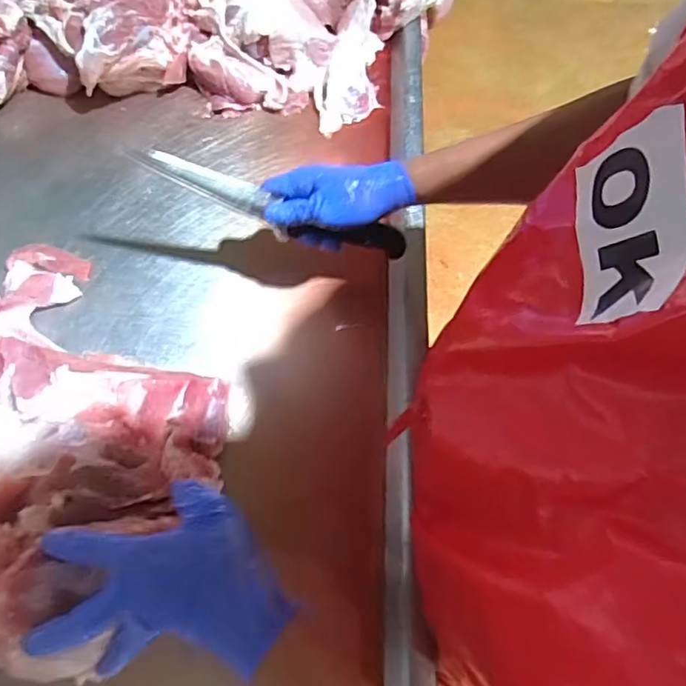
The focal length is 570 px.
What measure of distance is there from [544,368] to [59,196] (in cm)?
59.1

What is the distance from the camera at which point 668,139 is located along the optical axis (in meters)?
0.229

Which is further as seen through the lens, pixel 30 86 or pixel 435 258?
pixel 435 258

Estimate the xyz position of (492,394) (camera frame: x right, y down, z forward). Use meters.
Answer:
(0.082, 0.026, 0.342)

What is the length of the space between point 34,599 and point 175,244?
1.241 feet

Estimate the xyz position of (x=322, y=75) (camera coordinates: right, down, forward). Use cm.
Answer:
(-2.7, -36.7, 74.0)

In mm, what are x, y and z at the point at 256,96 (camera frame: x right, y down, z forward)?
(-114, -327, 711)

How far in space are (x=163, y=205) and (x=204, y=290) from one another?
122 mm

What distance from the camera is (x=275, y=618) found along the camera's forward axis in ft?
1.180

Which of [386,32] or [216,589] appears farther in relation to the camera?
[386,32]

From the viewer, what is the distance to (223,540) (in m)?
0.377

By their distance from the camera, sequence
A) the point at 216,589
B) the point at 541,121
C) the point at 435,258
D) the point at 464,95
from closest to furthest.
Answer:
the point at 216,589, the point at 541,121, the point at 435,258, the point at 464,95

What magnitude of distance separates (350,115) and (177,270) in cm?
31.7

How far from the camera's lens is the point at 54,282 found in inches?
22.79

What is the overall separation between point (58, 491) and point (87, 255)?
28.0 centimetres

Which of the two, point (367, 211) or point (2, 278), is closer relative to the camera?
point (367, 211)

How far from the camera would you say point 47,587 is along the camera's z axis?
402 mm

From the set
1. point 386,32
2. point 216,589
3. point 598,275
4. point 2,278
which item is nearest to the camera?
point 598,275

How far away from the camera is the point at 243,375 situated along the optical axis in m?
0.602

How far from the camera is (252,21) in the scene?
0.673 meters

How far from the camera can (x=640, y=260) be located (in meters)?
0.242

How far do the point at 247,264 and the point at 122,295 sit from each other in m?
0.144

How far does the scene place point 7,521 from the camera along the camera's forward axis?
0.457 meters
